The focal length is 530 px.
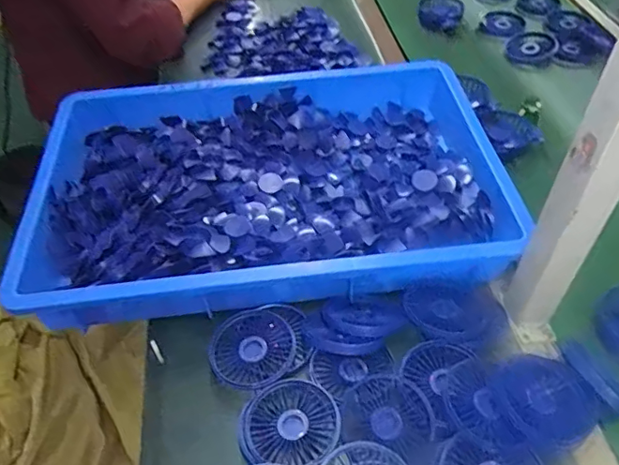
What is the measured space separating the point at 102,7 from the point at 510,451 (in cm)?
100.0

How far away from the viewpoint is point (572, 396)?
1.568 feet

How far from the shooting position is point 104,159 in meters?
0.741

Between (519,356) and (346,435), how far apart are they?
0.598ft

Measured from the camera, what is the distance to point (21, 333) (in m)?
1.128

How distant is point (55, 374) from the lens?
1155 mm

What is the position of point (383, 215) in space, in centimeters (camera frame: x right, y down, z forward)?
(8.7, -2.1, 63.0)

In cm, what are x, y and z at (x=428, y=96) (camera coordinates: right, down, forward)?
(17.1, -19.7, 76.8)

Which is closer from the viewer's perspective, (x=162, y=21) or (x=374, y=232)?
(x=374, y=232)

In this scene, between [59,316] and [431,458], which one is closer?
[431,458]

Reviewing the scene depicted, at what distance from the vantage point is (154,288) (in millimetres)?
541

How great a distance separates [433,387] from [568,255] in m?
0.175

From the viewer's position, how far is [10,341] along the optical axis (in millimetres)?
1125

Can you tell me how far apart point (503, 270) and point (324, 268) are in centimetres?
19.8

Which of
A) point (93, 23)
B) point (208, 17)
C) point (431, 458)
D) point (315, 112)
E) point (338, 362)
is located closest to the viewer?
point (431, 458)

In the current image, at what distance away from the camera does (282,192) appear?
67.4cm

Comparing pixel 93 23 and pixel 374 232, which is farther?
pixel 93 23

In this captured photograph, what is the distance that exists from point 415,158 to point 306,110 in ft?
0.563

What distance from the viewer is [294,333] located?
21.97 inches

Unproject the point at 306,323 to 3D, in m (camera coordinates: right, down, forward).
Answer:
(-0.003, 0.097, 0.561)

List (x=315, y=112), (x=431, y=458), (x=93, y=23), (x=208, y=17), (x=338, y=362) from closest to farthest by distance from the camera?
(x=431, y=458) → (x=338, y=362) → (x=315, y=112) → (x=208, y=17) → (x=93, y=23)

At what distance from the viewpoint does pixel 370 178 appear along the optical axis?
702mm

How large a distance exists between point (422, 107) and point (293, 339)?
1.336 ft
